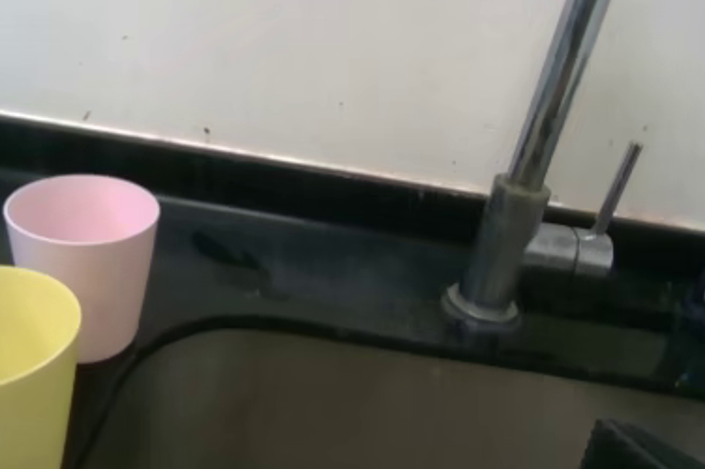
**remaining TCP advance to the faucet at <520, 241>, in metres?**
0.275 m

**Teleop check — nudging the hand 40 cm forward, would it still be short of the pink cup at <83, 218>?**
no

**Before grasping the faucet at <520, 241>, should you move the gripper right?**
yes

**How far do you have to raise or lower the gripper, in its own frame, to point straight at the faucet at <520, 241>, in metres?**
0.122 m down

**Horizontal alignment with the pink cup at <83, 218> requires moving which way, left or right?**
left

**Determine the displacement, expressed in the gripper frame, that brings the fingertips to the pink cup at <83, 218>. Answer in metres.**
0.118 m left, then 0.085 m down, then 0.232 m forward

